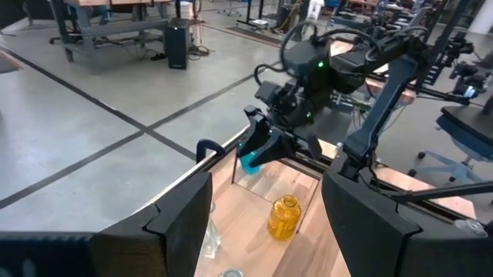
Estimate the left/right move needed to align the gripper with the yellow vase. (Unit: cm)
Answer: right: 6.7 cm
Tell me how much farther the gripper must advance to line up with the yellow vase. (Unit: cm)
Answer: 33.1 cm
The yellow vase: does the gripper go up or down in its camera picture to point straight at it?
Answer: down
